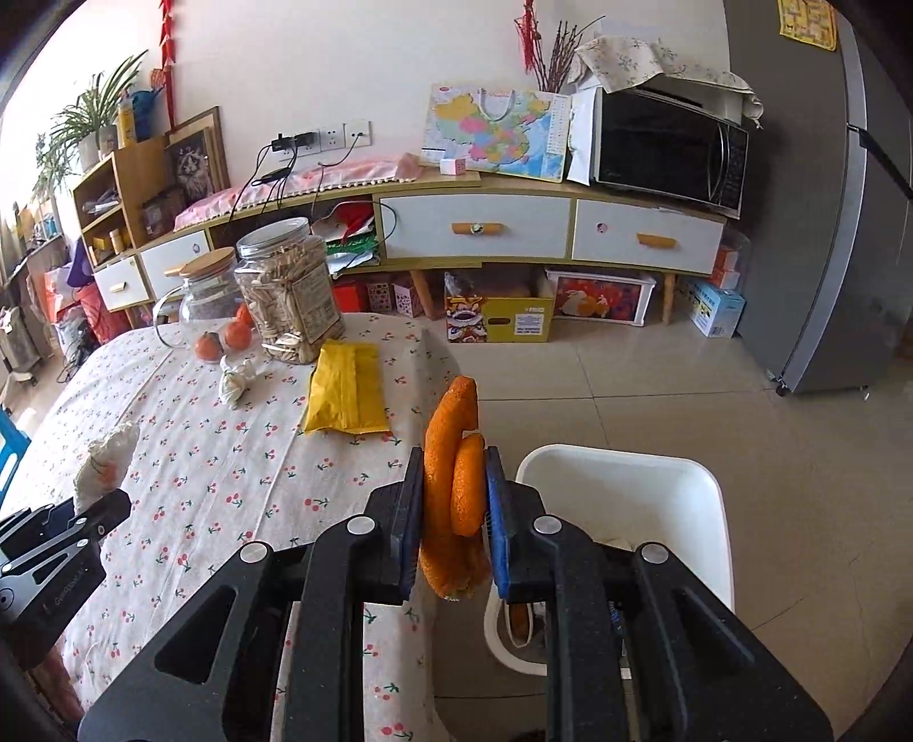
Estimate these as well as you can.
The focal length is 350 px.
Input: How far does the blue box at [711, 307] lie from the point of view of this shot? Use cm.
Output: It's about 91.5cm away.
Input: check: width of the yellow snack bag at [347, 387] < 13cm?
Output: Yes.
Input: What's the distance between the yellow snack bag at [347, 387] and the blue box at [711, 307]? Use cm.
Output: I get 113.1cm.
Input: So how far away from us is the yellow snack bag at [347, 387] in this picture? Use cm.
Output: 32.0cm.
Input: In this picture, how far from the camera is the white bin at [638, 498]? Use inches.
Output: Depth: 13.8in.
